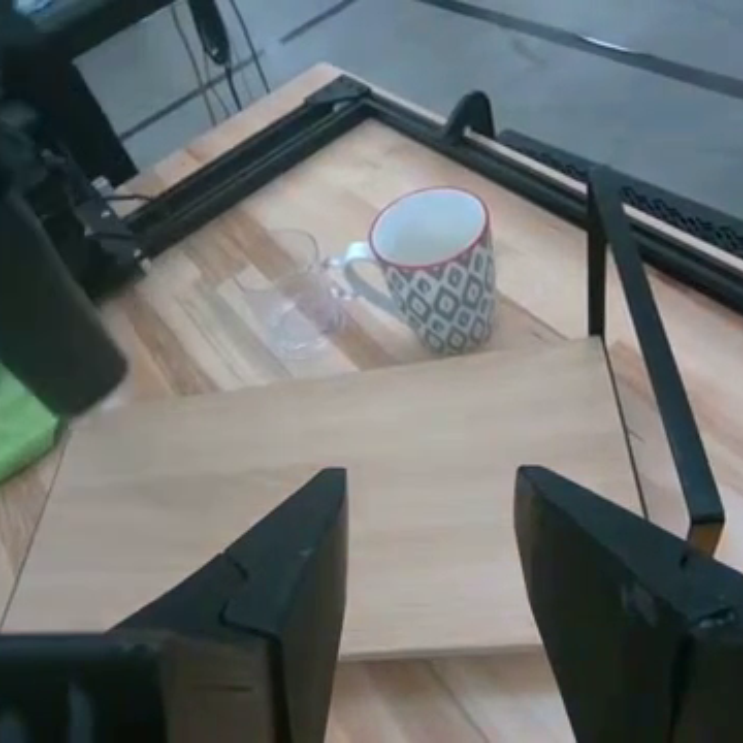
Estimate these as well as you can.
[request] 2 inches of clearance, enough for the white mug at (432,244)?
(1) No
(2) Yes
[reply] (1)
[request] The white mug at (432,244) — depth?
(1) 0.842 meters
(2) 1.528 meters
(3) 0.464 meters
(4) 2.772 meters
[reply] (3)
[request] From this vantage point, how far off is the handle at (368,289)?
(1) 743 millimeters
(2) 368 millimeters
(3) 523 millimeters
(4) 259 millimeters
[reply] (3)
